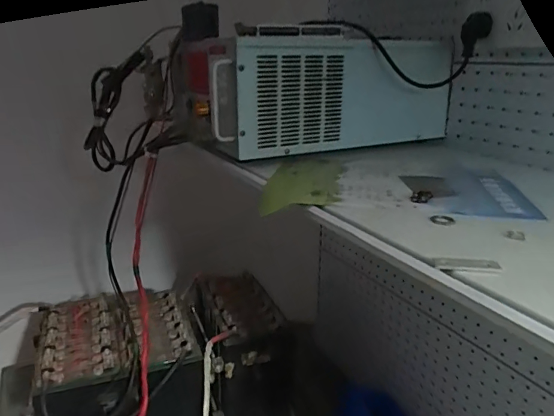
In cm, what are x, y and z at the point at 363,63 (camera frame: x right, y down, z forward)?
(12.7, -21.2, 66.6)

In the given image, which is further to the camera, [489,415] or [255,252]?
[255,252]

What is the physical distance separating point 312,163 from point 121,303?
519 mm

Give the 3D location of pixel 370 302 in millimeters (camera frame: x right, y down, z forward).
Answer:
(205, 206, 990)

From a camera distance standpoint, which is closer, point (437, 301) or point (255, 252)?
point (437, 301)

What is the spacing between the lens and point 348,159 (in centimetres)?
61.9

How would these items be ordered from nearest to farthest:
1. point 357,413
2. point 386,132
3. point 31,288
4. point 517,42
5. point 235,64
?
point 235,64 < point 517,42 < point 386,132 < point 357,413 < point 31,288

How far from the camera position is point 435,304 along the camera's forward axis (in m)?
0.84

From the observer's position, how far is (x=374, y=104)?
707 mm

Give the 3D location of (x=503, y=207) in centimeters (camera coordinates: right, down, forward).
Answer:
(22.5, 0.0, 44.8)

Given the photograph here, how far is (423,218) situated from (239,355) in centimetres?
54.9

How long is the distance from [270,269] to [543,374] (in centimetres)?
78.2

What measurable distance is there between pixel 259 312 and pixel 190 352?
180mm

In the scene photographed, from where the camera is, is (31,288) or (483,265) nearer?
(483,265)

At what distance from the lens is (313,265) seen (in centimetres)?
134.2

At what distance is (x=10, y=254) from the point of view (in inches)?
37.23

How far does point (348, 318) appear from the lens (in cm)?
105.8

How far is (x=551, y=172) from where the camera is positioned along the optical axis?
612 millimetres

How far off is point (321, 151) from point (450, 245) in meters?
0.33

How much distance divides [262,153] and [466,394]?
57.2 cm

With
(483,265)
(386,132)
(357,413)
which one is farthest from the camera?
(357,413)

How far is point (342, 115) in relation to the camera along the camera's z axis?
0.67 m

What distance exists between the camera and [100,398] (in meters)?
0.74
